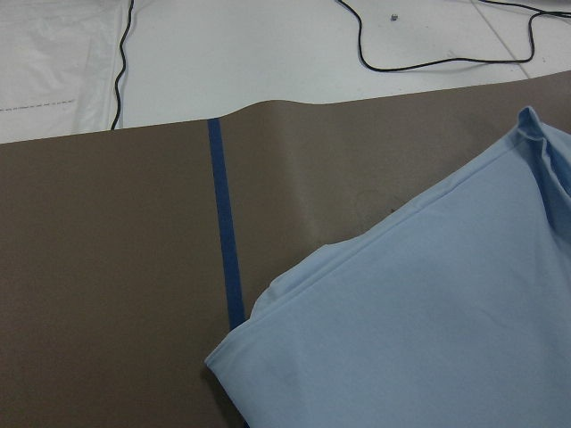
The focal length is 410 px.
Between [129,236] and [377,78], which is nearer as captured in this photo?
[129,236]

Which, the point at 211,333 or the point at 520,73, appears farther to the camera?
the point at 520,73

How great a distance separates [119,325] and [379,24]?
53.9 cm

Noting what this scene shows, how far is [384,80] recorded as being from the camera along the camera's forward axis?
53.2 cm

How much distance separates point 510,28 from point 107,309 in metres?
0.64

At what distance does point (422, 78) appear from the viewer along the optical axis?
537mm

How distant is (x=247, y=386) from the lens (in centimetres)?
22.9

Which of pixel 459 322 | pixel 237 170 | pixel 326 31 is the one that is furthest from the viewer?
pixel 326 31

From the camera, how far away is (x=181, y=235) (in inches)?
11.39

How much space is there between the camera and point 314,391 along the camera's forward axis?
8.95 inches

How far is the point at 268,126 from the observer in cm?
34.5

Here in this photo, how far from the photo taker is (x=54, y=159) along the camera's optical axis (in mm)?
326

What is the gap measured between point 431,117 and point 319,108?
0.313 ft

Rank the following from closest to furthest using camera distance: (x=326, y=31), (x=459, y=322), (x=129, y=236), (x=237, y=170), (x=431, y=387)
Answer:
(x=431, y=387), (x=459, y=322), (x=129, y=236), (x=237, y=170), (x=326, y=31)

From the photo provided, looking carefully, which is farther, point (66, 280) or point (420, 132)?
point (420, 132)

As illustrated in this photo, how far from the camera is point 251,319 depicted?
0.24 metres

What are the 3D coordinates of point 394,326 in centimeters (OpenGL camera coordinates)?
(6.7, -6.8, -25.4)

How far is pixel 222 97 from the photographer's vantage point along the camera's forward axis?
512 mm

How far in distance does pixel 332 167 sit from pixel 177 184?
11.9 cm

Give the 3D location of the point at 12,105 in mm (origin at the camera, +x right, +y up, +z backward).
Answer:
(-331, 135, -501)

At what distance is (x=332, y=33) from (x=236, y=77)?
0.16 metres

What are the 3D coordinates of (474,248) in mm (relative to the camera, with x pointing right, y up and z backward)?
(129, -22, -285)

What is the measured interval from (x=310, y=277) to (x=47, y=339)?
16.4 centimetres
